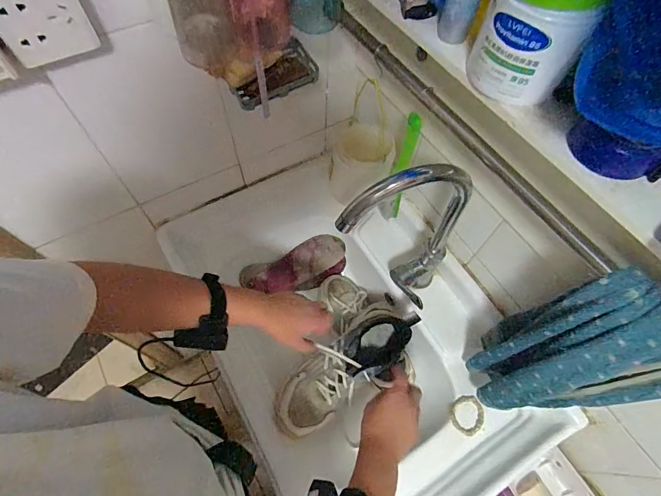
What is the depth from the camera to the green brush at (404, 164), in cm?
59.8
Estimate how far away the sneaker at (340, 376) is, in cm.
64.4
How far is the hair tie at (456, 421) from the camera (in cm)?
65.0
